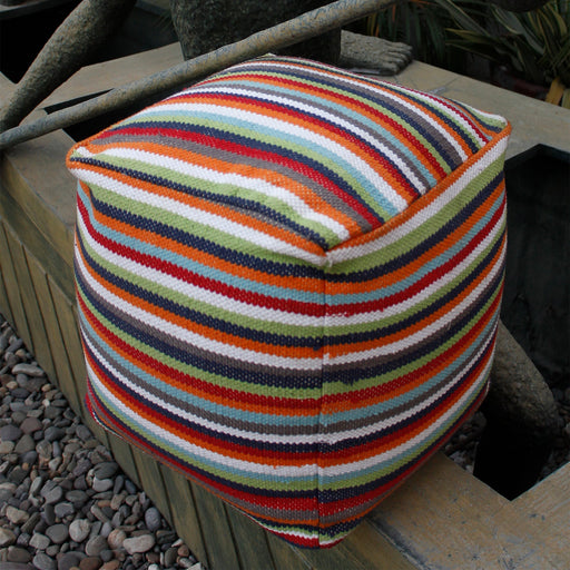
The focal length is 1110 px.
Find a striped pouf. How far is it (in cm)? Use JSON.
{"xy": [292, 284], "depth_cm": 132.2}
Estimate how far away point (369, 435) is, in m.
1.421
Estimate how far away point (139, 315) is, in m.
1.450
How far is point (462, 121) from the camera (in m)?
1.509
